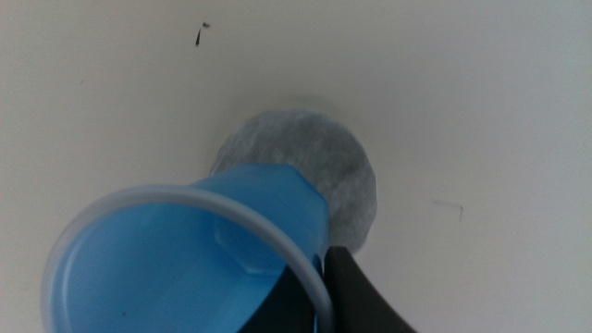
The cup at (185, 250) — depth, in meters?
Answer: Approx. 0.19 meters
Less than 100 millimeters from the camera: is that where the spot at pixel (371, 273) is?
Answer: No
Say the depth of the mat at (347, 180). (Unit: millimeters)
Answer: Approx. 208 millimeters
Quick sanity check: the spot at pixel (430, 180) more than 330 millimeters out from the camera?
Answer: No
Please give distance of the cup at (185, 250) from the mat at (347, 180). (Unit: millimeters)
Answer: Approx. 84 millimeters
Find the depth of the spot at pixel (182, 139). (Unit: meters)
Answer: Approx. 0.23 meters
